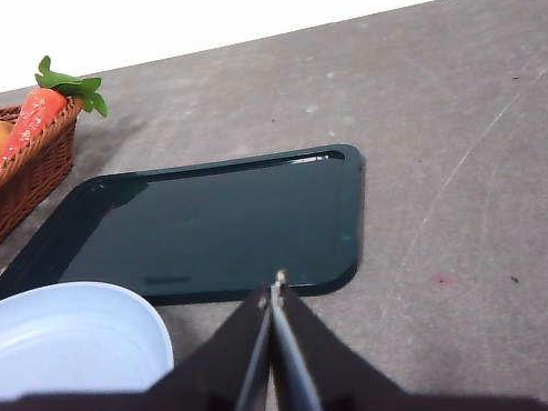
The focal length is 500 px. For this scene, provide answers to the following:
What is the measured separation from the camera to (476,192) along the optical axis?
334 millimetres

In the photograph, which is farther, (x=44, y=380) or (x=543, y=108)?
(x=543, y=108)

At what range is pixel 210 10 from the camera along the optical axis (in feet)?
2.33

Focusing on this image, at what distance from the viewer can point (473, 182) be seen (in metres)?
0.34

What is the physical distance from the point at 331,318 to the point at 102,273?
0.17m

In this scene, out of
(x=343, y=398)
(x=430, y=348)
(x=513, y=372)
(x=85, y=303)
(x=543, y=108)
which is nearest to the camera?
(x=343, y=398)

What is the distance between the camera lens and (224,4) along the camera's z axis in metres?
0.70

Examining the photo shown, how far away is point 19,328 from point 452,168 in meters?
0.31

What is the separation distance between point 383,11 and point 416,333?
54.9 cm

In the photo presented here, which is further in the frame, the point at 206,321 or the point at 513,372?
the point at 206,321

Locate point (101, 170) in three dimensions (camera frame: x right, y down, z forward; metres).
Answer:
(-0.174, -0.035, 0.505)

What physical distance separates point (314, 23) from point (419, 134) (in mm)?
363

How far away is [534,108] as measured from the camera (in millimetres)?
398

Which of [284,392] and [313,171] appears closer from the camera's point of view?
[284,392]

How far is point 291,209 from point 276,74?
286 mm

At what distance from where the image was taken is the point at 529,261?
27.6 centimetres

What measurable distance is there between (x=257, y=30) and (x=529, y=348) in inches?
23.50

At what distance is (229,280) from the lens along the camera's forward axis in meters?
0.32

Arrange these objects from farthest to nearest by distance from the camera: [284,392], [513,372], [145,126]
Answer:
[145,126]
[513,372]
[284,392]

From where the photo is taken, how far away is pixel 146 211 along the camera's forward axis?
1.351ft

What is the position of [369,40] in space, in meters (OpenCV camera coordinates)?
(0.118, -0.203, 0.614)

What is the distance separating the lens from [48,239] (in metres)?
0.41

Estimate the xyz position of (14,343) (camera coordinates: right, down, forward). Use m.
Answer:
(-0.166, 0.089, 0.323)
